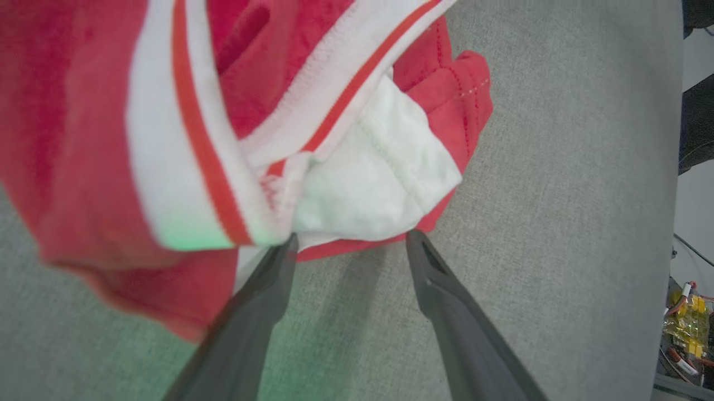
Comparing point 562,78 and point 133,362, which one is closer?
point 133,362

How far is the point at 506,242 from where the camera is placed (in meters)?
0.141

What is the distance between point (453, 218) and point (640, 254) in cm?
13.6

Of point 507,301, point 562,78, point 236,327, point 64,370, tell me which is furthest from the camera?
point 562,78

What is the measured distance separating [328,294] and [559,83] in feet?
0.638

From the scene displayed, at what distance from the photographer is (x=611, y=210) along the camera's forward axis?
0.164 metres

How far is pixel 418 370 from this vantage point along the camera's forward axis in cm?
11.8

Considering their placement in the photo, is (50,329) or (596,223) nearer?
(50,329)

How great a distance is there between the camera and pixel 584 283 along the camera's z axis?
0.149 m

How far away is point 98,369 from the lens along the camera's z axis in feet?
0.318

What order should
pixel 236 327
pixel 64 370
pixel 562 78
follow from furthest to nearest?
pixel 562 78 → pixel 64 370 → pixel 236 327

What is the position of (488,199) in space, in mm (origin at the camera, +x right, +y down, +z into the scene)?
(71, 3, 144)

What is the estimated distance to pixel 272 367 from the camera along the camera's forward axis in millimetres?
107

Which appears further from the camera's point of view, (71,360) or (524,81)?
(524,81)

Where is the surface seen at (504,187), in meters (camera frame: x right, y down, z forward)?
(0.081, -0.004, 0.148)

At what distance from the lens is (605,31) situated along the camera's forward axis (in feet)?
0.653

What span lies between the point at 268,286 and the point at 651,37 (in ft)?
1.148

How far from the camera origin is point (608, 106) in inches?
7.17

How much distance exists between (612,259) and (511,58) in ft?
0.450

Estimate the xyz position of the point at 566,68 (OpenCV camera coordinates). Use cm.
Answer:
(14.3, -8.5, 18.0)

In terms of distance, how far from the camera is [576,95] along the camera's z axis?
0.176m

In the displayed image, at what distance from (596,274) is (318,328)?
158 millimetres

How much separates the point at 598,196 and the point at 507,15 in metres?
0.131
